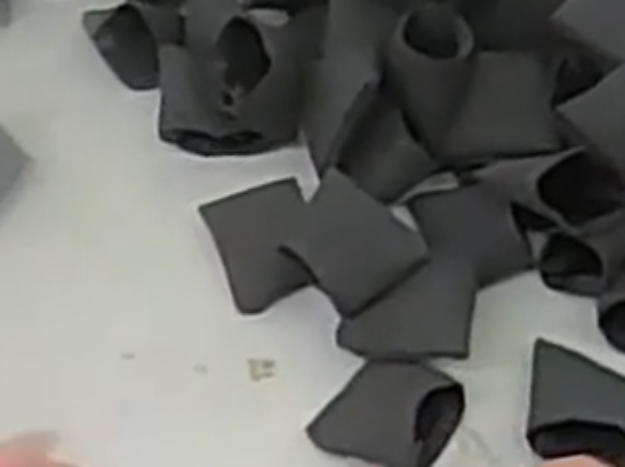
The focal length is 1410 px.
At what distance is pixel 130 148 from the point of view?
50.4 cm

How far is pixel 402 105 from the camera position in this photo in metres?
0.489

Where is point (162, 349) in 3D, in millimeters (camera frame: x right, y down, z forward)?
(-49, 38, 467)

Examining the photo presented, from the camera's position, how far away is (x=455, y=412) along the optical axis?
456mm

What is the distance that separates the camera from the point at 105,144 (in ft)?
1.657

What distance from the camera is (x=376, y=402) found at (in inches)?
17.36

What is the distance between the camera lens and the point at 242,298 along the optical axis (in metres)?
0.478

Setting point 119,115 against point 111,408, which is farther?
point 119,115

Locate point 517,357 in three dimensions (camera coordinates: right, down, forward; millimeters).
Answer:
(66, 40, 472)

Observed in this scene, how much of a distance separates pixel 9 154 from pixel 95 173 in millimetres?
32

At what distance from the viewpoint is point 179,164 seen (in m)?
0.501

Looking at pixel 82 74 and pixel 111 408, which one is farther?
pixel 82 74

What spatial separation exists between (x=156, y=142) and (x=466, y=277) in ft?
0.400

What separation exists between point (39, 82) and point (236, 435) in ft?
0.521

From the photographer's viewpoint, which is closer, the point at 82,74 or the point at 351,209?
the point at 351,209

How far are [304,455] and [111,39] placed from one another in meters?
0.172

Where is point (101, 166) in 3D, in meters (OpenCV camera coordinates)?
(-0.075, -0.024, 0.500)

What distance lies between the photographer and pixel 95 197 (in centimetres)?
49.5

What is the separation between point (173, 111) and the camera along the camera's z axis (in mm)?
505

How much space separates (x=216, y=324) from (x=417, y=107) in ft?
0.332

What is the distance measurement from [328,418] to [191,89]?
13.4cm
